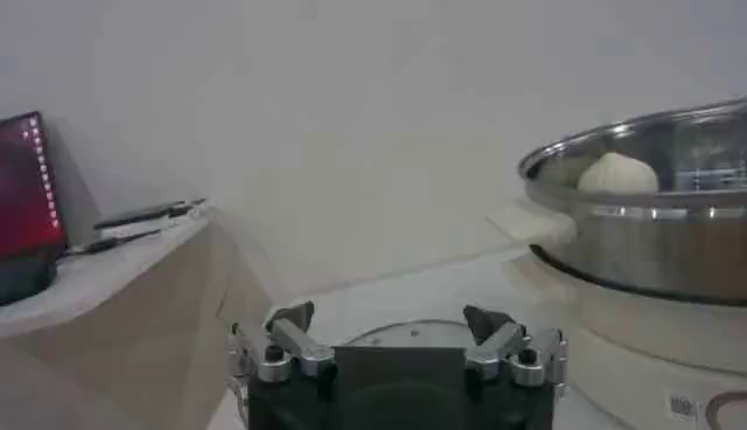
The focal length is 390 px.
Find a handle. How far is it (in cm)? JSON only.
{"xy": [530, 224], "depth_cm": 30.3}
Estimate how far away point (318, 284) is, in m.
0.768
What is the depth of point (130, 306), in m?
0.812
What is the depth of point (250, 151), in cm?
69.4
